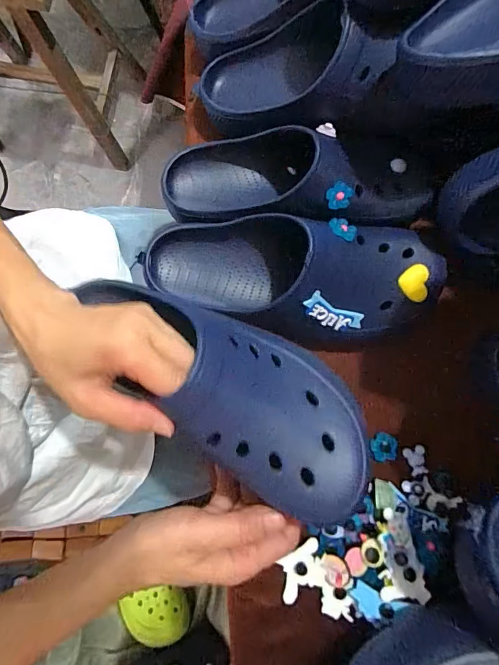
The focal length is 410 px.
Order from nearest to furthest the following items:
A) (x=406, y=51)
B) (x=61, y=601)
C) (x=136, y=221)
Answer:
(x=406, y=51) → (x=61, y=601) → (x=136, y=221)

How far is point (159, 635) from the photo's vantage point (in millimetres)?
857

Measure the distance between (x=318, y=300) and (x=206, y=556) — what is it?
0.200 metres

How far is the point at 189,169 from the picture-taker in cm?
39.1

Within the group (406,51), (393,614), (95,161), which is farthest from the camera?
(95,161)

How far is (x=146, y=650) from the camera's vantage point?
854mm

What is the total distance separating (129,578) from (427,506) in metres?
0.272

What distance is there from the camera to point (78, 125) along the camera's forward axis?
1071mm

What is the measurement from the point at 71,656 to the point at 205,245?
911mm

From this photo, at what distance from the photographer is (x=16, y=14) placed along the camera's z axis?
1.999ft

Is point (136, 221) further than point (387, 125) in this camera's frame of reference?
Yes

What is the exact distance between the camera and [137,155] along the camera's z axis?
3.487 feet

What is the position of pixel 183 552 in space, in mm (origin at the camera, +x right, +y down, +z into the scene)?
(-45, 134, 285)

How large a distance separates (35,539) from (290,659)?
36.3 cm

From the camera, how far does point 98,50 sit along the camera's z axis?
1.124 m

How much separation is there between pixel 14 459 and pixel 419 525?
36.3 cm

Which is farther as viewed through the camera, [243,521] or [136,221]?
[136,221]

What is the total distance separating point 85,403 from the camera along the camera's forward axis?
259 mm

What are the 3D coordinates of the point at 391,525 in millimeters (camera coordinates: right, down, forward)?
(120, 158, 400)

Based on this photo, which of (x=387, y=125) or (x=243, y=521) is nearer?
(x=243, y=521)

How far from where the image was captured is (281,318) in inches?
14.27

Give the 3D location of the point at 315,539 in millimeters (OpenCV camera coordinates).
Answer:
(55, 175, 406)

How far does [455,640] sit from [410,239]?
314 millimetres
